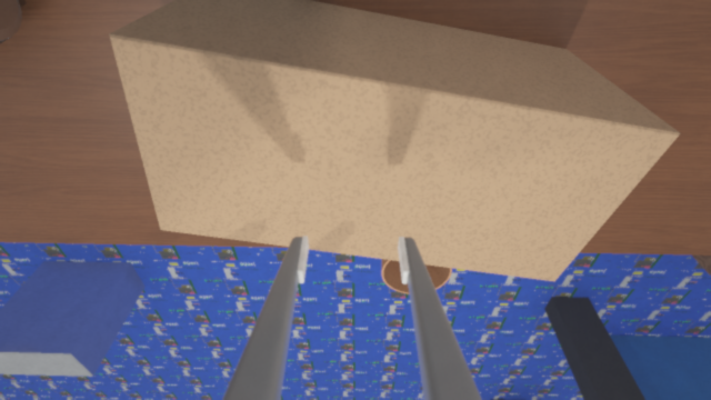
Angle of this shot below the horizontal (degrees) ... 50°
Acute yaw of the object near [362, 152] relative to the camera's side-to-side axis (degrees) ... 9°
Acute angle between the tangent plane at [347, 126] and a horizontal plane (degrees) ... 0°
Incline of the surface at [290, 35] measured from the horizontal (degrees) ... 90°
